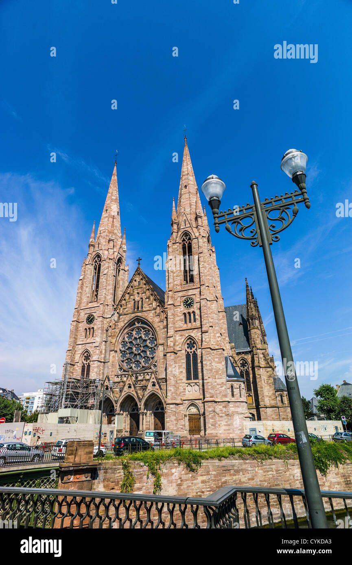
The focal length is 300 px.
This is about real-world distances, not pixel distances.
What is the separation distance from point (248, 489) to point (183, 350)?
27869 mm

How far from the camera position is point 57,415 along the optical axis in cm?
3116

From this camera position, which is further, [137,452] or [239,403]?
[239,403]

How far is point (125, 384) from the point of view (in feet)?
107

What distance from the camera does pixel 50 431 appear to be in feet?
94.2

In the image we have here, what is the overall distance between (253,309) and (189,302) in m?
12.4

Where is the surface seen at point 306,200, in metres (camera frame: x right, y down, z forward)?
(2.65, -1.68, 6.11)

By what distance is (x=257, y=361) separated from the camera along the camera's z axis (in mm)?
38375

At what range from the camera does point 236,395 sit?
30.1 metres

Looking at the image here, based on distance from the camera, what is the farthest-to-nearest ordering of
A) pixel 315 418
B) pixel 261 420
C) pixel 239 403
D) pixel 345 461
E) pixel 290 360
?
1. pixel 315 418
2. pixel 261 420
3. pixel 239 403
4. pixel 345 461
5. pixel 290 360

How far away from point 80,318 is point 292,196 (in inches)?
1459

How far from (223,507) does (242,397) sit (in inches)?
1104

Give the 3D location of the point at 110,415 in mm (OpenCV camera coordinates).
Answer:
(-7231, 14756, 33344)

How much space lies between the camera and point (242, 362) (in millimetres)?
40250

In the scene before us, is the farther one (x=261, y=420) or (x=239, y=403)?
(x=261, y=420)

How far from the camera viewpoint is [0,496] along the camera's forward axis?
4.91m

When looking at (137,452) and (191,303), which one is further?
(191,303)

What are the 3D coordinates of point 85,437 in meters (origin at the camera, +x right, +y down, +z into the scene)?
(-8.51, 14.63, 28.30)

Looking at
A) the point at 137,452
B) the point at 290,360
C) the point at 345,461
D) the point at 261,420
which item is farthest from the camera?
the point at 261,420

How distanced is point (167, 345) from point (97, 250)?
19413 mm

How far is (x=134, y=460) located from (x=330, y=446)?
14.3 metres

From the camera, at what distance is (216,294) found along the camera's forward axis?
119 ft

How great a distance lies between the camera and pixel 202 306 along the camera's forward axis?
3275cm
